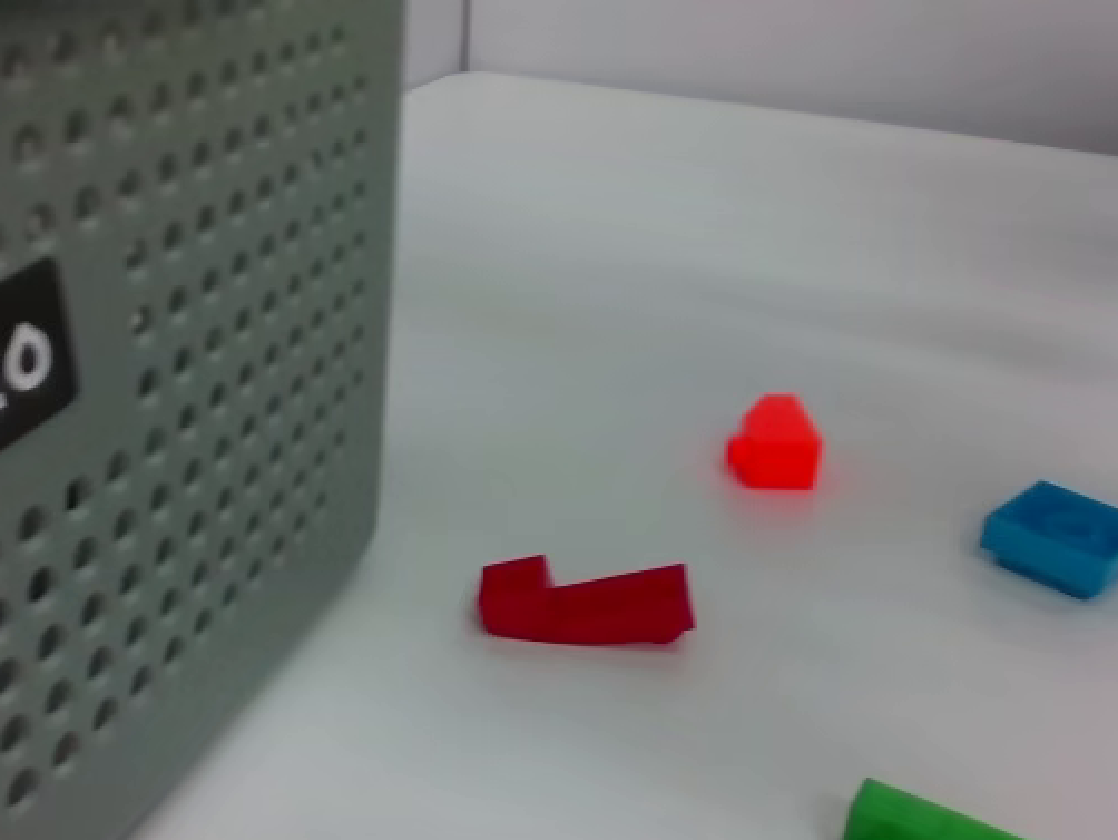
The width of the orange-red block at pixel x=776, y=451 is 2.4 centimeters.
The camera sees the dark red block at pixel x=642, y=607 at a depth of 30.9 centimeters.
